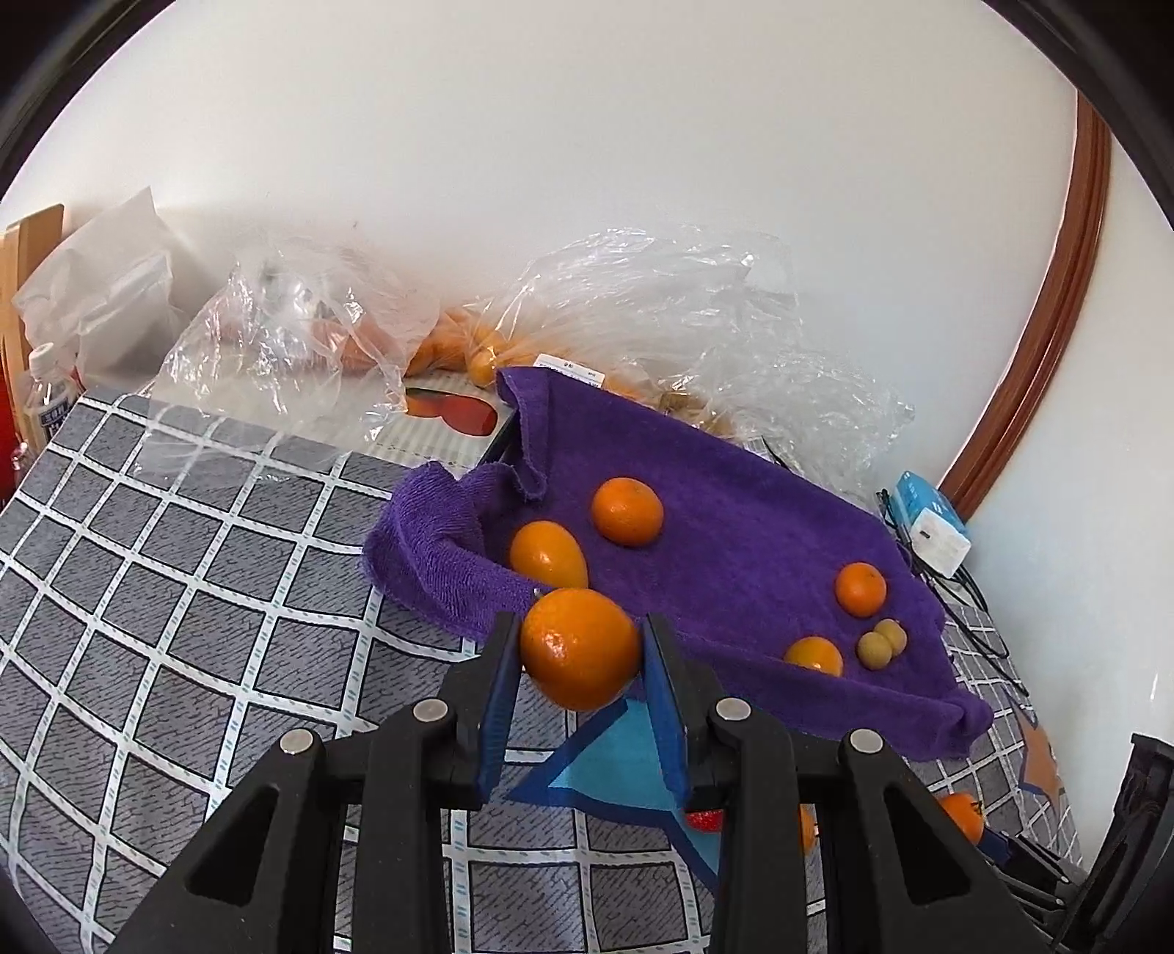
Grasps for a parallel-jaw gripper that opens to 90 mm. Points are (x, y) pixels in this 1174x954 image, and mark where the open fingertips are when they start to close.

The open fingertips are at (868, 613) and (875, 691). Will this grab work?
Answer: No

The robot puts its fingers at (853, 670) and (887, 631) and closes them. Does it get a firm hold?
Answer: Yes

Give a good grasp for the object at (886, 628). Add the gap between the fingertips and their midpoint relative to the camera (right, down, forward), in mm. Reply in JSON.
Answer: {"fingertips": [[853, 625], [894, 678]], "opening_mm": 49, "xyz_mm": [197, 95, 245]}

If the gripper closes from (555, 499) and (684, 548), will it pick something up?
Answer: Yes

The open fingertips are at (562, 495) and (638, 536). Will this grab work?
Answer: No

